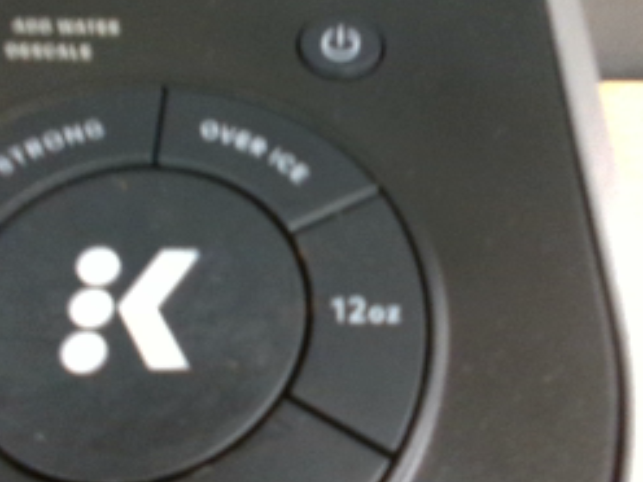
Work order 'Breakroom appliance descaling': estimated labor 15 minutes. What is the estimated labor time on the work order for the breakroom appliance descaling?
15 minutes
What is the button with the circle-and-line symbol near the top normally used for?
Turning the machine on or off
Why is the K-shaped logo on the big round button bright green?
The K-shaped logo is white, not green.
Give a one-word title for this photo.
Controls
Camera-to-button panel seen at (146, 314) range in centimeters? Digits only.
8.8
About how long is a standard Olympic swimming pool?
50 meters
